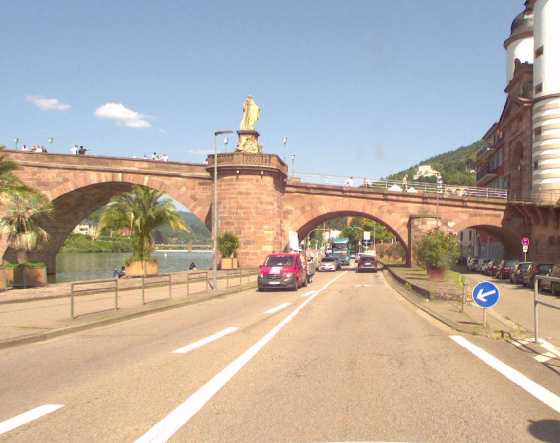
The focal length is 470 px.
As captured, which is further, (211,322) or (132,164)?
(132,164)

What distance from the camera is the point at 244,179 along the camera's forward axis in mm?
39700

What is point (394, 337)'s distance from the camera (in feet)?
29.6

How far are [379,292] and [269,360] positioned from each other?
1408cm

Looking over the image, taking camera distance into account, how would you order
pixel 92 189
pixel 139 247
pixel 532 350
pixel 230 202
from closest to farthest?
pixel 532 350, pixel 139 247, pixel 230 202, pixel 92 189

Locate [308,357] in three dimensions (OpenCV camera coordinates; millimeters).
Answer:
(475, 2168, 7450)

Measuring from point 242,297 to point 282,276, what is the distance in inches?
122

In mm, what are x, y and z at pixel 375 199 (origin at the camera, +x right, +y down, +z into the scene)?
(8824, -1930, 42452)

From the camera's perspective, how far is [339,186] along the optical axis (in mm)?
42954

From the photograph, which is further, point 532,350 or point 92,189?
point 92,189

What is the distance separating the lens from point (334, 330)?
10291mm

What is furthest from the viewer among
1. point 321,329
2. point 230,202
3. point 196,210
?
point 196,210

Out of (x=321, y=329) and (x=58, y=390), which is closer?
(x=58, y=390)

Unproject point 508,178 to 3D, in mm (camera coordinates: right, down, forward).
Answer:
(23379, -4390, 46076)

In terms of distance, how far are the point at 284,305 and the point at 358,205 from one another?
2797cm

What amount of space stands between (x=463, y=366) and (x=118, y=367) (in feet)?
16.8

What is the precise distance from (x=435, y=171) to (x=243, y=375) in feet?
94.5

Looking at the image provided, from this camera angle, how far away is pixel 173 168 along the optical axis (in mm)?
46455

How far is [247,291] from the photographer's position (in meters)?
23.9

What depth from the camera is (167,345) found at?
9.06 m

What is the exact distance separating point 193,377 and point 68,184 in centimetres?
4613

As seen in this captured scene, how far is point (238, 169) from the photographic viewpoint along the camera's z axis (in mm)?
39508

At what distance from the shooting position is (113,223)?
2826 cm
